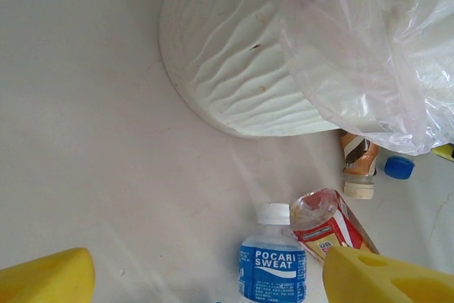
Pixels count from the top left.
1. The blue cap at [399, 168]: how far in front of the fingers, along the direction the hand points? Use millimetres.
276 millimetres from the fingertips.
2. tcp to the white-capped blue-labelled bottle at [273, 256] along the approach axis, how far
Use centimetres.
The white-capped blue-labelled bottle at [273, 256] is 13.6 centimetres ahead.
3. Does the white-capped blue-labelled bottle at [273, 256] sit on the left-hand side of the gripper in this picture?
No
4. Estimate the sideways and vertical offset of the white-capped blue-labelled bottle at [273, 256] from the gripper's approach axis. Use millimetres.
Aligning the claw with the white-capped blue-labelled bottle at [273, 256] in the gripper's frame takes 60 millimetres to the right and 134 millimetres down.
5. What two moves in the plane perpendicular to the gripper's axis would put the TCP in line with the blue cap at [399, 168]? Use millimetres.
To center the blue cap at [399, 168] on the tool axis, the gripper moves 248 millimetres to the right and 121 millimetres down.
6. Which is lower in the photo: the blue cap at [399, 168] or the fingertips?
In the photo, the fingertips appear lower than the blue cap at [399, 168].
